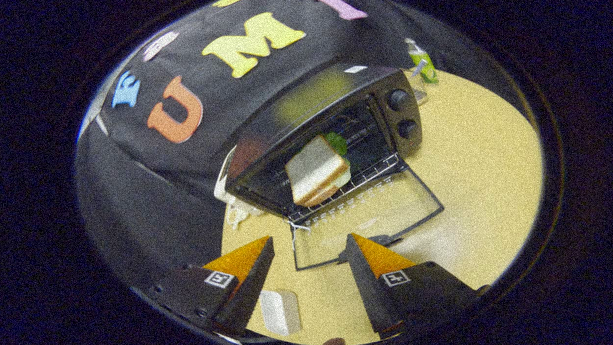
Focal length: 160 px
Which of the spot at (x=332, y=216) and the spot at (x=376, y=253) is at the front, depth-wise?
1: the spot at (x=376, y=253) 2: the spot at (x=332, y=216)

1

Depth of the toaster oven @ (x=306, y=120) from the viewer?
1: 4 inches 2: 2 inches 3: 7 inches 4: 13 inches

3

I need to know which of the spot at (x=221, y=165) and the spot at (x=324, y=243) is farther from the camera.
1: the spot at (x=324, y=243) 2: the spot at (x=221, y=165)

2

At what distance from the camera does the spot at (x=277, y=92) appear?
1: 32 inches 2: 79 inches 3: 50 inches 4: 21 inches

4

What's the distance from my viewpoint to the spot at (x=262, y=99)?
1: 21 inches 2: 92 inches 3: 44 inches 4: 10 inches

1

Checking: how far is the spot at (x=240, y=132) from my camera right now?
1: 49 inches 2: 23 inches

2

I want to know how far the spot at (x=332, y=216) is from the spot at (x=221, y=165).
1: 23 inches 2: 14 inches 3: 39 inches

1

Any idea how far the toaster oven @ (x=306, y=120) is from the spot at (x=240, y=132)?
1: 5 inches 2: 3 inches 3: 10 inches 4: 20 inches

4

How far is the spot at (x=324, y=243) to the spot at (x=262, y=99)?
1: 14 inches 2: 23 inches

2

